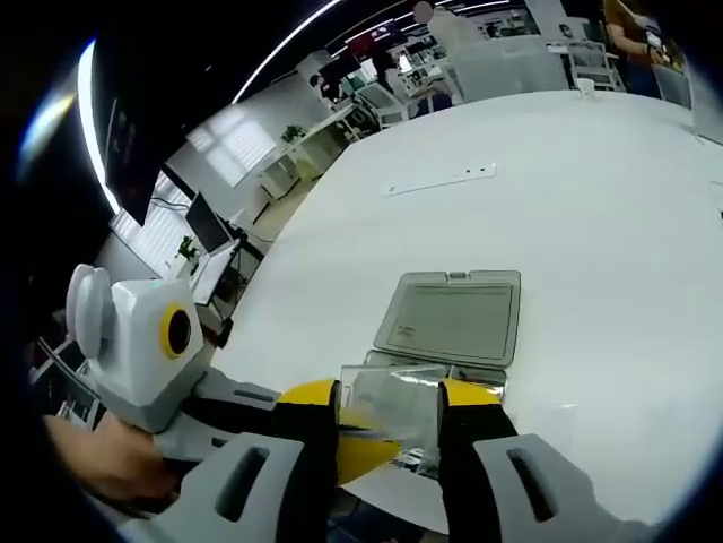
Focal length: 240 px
<question>How much distance separates the camera from the point at 303,406?</question>
<answer>7.5 cm</answer>
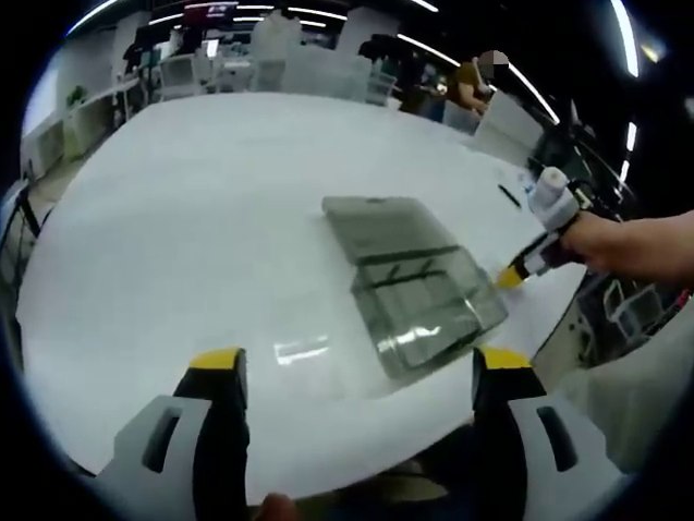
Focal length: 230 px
<question>How much distance separates the camera from the point at 287,409?</question>
<answer>16.3 cm</answer>
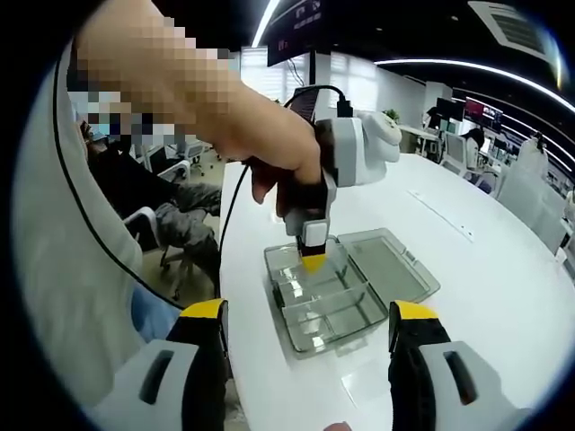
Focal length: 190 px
<question>How much distance separates the camera from the point at 257,300?</question>
<answer>25.0 cm</answer>
